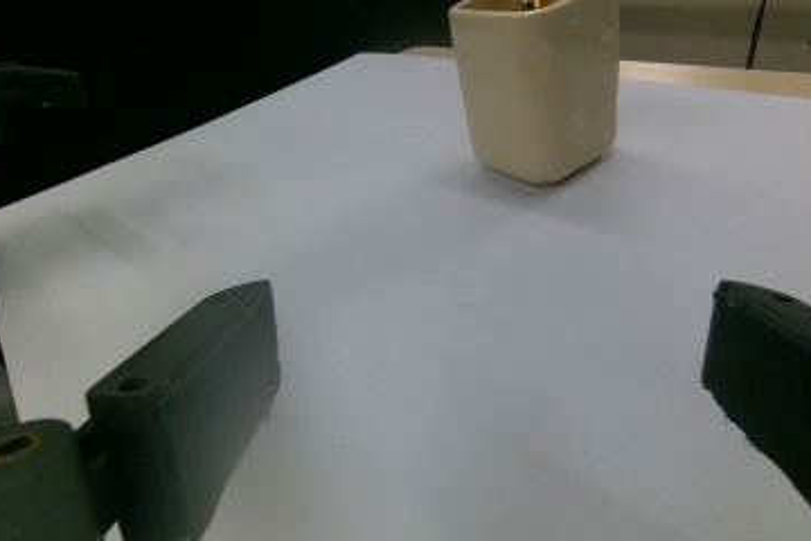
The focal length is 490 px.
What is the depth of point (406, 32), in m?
1.136
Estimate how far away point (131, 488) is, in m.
0.060
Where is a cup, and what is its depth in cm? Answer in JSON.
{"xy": [539, 86], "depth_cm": 27.8}
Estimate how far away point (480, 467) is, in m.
0.183
